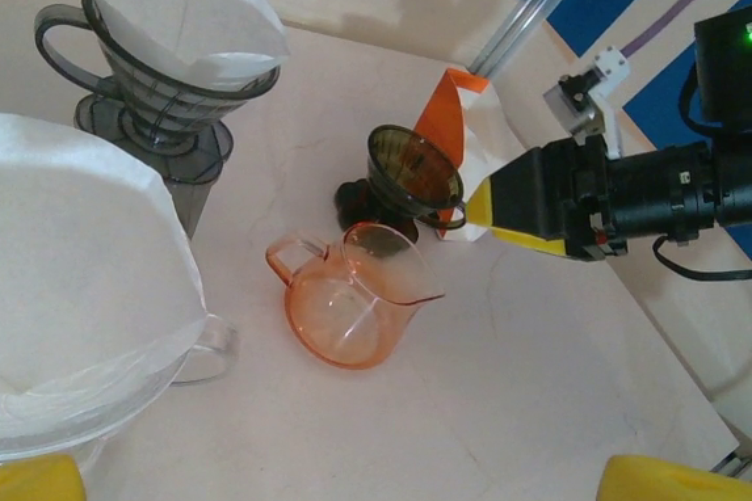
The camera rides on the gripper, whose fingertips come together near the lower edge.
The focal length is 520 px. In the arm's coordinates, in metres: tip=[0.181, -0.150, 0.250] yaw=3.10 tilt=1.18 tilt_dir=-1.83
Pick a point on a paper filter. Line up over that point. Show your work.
Paper filter: pixel (30, 264)
Spot straight below the gripper: below the picture
Gap right in the picture ≈ -0.073 m
Gap up in the picture ≈ 0.072 m
Picture right, in the arm's axes = (cos(yaw), sin(yaw)) = (cos(3.10), sin(3.10)) = (-0.999, 0.042)
Picture up, in the arm's axes = (-sin(yaw), cos(yaw)) = (-0.042, -0.999)
Move = gap right × picture right + gap up × picture up = -0.073 × (-0.999, 0.042) + 0.072 × (-0.042, -0.999) = (0.070, -0.075) m
Target = tip + move = (0.181, -0.150) + (0.070, -0.075) = (0.251, -0.225) m
Length of the move = √(0.070² + (-0.075)²) = 0.103 m
Lined up before the move (within 0.02 m)? 0.103 ≥ 0.02, so no
